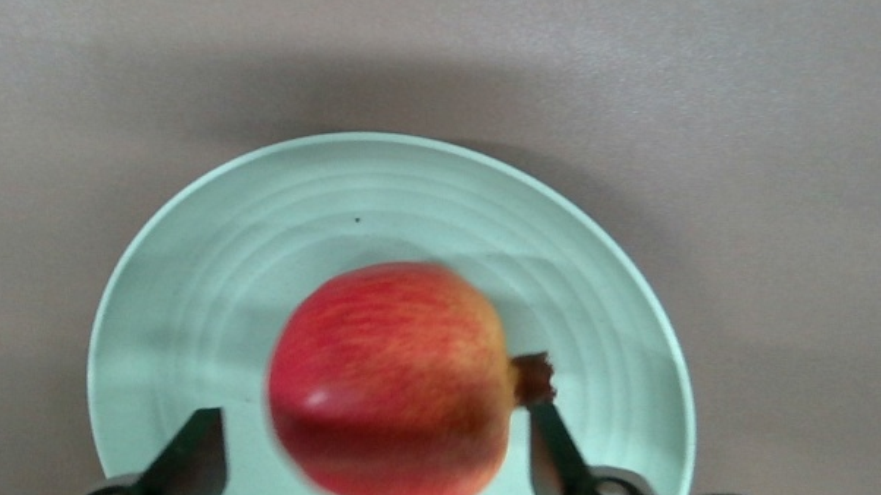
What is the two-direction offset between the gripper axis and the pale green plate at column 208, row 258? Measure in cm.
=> left: 6.8 cm, up: 4.3 cm
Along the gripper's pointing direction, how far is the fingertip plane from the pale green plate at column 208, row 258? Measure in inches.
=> 2.3 in
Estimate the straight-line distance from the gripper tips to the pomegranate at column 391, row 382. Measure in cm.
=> 2.4 cm
